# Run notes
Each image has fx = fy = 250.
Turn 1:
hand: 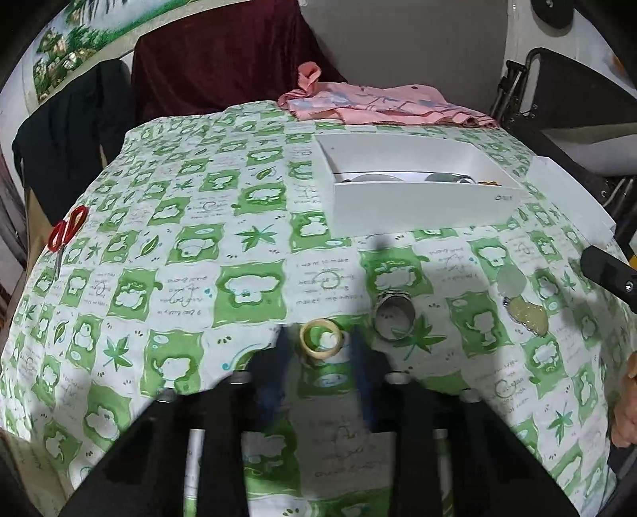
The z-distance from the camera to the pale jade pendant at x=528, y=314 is 129 mm.
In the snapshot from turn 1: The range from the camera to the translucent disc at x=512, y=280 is 149 mm.
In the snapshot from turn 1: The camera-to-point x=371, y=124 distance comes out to 338 mm.
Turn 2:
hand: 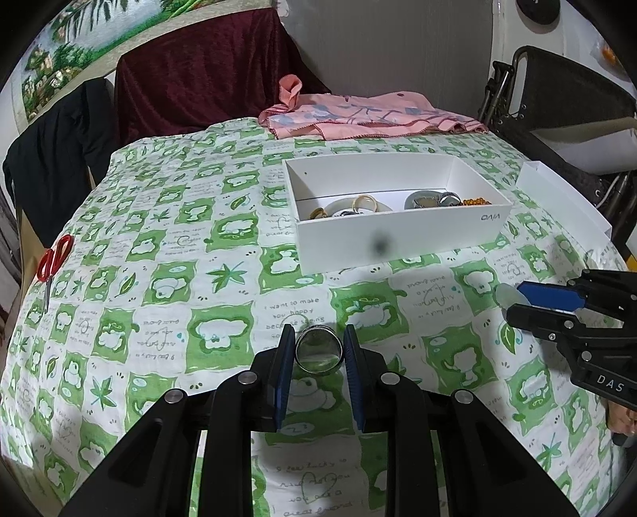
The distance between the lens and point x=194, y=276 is 168 mm.
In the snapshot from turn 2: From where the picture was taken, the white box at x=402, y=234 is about 158 mm away.
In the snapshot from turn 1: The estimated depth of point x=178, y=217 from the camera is 194 mm.
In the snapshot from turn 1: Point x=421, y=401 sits 65 mm from the camera.
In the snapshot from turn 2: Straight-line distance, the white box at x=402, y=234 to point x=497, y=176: 279 mm.
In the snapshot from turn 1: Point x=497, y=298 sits 140 mm from the camera.
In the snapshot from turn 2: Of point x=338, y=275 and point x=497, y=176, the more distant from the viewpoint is point x=497, y=176.
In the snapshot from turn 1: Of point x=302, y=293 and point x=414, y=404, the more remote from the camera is point x=302, y=293.
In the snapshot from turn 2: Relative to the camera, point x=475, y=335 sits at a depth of 132 mm.
